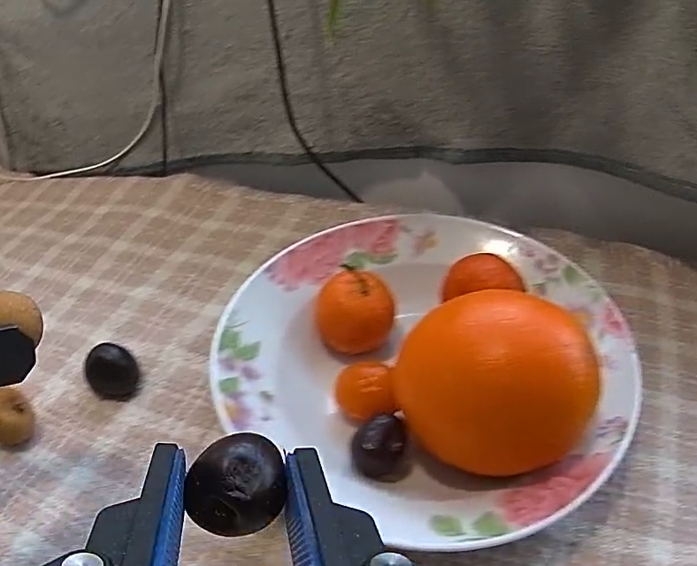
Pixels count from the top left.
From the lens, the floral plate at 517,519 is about 157 mm away.
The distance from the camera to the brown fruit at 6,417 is 204 mm.
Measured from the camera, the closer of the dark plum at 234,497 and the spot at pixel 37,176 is the dark plum at 234,497.
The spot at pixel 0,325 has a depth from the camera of 140 mm.
